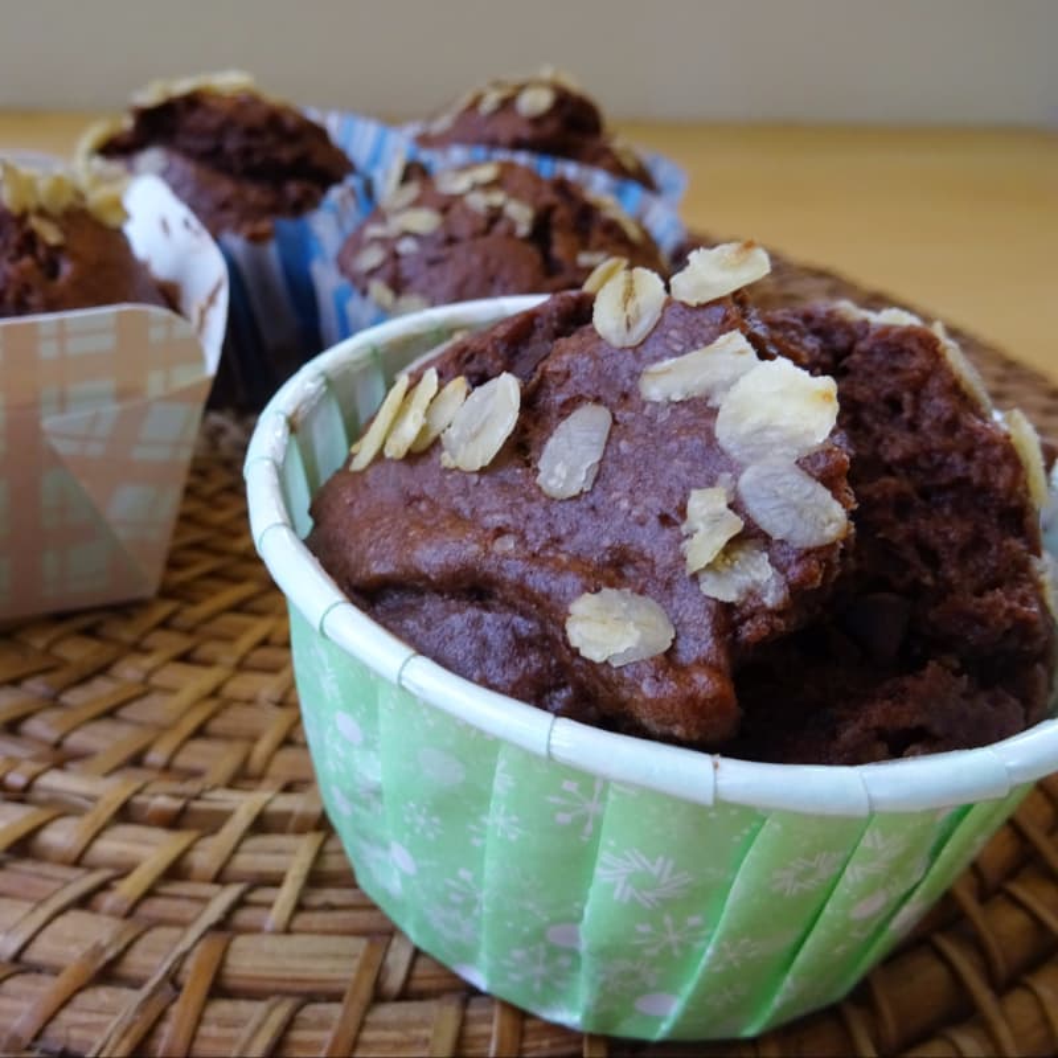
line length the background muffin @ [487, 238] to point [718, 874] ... 12.6 centimeters
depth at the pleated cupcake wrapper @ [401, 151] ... 32.4 centimeters
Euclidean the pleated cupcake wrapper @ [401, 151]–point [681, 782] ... 18.3 centimeters
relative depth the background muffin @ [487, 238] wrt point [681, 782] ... 10.9 centimeters
